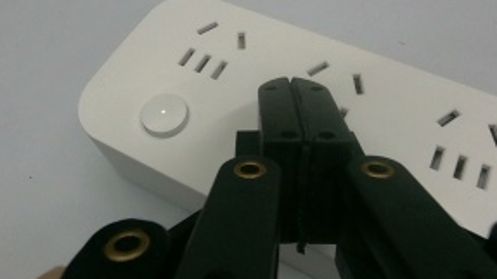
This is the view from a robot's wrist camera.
Width of the round button please. Give it in cm. Reply in plain English.
A gripper closing on the round button needs an opening of about 1.5cm.

In this picture, how far from the camera is the round button? Give it in cm. Reply in plain English.
Measured from the camera, the round button is 11.9cm away.

